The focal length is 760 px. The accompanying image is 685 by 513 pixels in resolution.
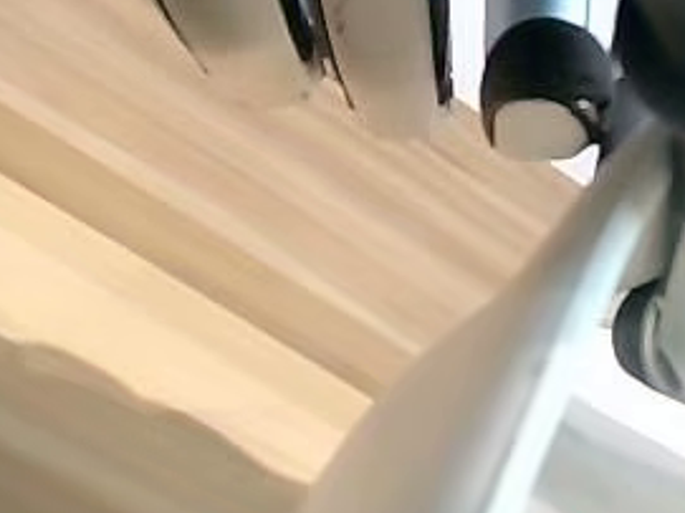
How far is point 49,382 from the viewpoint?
0.094 m

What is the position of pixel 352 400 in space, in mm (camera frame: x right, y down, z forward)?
(2, 25, 141)

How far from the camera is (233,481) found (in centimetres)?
9.8

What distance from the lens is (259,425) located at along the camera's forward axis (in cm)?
11.4

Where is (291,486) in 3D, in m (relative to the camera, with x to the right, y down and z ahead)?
(-0.006, 0.029, 0.105)

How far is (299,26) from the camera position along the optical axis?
0.300 ft

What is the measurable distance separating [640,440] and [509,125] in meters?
0.096

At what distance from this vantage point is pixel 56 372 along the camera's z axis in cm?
9.6

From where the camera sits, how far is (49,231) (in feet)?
0.431

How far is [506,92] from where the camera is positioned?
89mm

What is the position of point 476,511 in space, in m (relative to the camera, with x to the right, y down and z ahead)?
(0.011, 0.021, 0.063)

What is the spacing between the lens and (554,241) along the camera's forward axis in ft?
0.246

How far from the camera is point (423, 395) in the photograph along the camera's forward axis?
8.8cm
